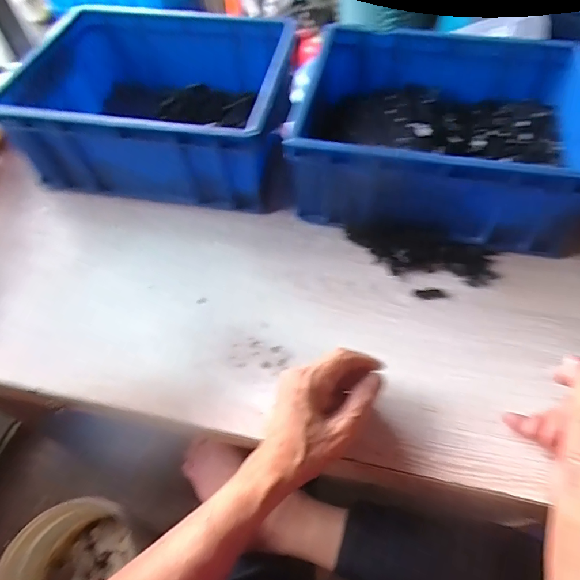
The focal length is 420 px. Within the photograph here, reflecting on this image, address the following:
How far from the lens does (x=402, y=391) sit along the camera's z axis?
413 millimetres

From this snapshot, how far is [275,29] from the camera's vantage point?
59.2cm

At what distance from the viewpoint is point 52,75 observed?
0.600m

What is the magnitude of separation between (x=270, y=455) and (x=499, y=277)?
1.118 ft

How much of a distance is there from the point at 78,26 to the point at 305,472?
685mm

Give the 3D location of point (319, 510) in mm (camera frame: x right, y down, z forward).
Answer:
(38, 280, 522)

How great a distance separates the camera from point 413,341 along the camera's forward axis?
447 mm

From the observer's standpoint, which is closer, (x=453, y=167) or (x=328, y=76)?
(x=453, y=167)

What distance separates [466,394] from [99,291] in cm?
59.8

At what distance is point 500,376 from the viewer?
0.428m

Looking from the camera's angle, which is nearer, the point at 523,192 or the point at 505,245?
the point at 523,192

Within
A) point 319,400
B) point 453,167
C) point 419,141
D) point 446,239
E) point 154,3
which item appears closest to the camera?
point 319,400

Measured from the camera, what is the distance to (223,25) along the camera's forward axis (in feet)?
1.985

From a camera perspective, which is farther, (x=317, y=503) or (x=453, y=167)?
(x=317, y=503)

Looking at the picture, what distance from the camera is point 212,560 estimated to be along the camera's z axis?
0.321m

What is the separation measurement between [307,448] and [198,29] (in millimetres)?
588

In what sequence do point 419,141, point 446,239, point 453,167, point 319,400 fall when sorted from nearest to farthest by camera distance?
point 319,400 < point 453,167 < point 446,239 < point 419,141

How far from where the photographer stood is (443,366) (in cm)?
43.5

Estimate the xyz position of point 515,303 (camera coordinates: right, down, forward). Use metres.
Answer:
(0.261, 0.016, 0.475)

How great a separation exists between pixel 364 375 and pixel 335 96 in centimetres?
41.6

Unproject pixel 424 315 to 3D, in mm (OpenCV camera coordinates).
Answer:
(151, 29, 464)

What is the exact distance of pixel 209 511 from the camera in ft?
1.110

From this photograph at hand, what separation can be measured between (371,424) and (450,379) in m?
0.102
